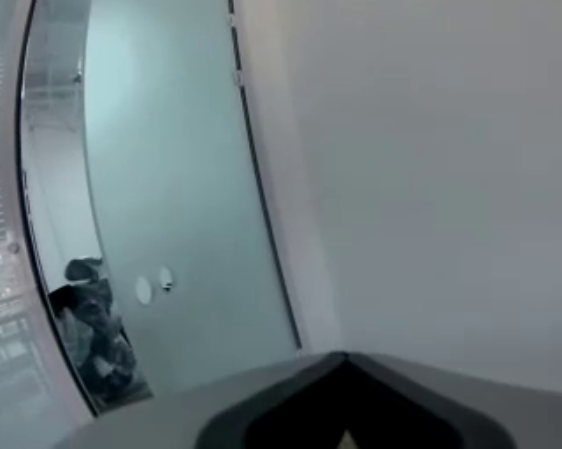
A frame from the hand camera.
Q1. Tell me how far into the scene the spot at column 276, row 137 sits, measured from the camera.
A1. 115.5 centimetres.

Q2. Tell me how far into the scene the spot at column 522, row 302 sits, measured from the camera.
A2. 64.6 centimetres.

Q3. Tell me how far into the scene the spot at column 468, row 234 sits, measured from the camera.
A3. 76.3 centimetres.

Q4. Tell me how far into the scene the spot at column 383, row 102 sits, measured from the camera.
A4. 89.9 centimetres.

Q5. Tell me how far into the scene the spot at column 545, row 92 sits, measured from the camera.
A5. 49.5 centimetres.

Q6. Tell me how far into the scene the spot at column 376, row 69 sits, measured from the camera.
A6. 88.8 centimetres.

